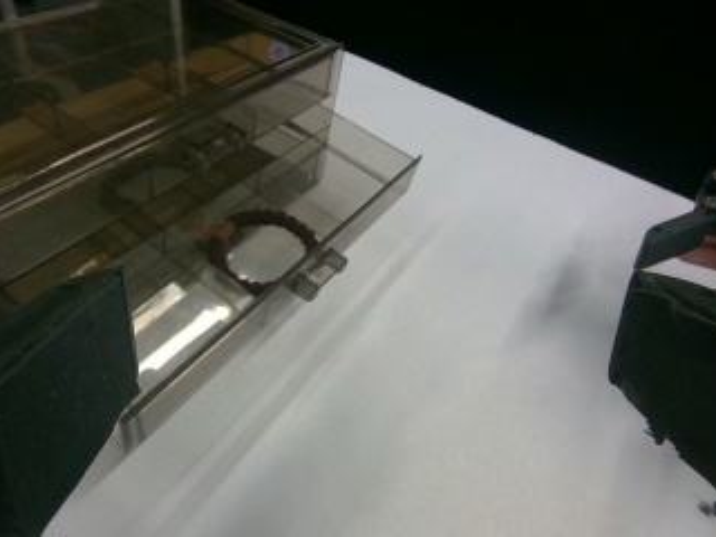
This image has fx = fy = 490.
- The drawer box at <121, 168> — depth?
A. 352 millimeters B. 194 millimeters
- B
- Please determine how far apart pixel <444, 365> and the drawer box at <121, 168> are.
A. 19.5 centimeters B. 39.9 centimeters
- A
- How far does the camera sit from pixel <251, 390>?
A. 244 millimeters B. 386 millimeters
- A
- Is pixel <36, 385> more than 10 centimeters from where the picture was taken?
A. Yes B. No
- B
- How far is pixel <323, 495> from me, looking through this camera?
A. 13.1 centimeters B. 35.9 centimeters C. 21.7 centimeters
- C
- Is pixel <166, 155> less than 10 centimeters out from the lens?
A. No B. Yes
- A
